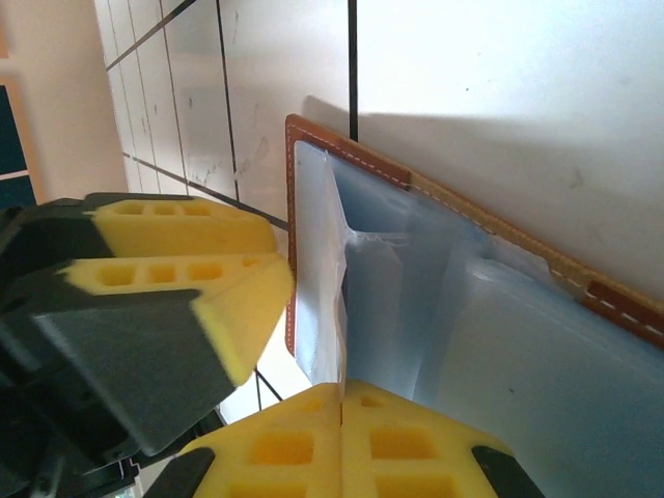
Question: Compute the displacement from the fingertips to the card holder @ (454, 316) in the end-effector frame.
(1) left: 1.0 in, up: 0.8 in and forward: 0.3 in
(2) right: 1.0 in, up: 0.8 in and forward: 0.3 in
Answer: 2

